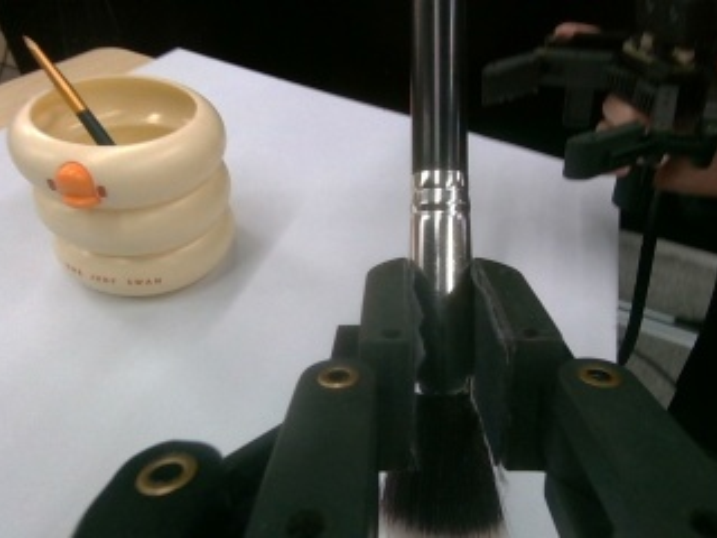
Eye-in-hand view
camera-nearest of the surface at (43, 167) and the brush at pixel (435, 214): The brush at pixel (435, 214)
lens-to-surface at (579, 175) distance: 23.4 cm
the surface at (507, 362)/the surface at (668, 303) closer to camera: The surface at (507, 362)
